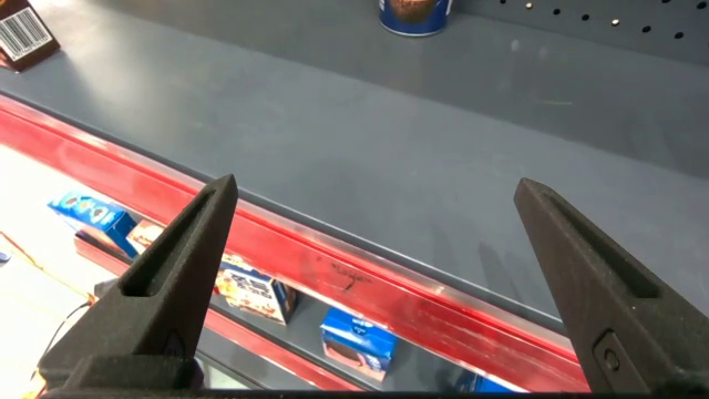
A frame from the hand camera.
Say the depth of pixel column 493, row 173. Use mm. 229mm
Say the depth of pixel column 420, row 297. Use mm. 188mm
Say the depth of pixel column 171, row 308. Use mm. 74mm
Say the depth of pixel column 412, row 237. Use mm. 203mm
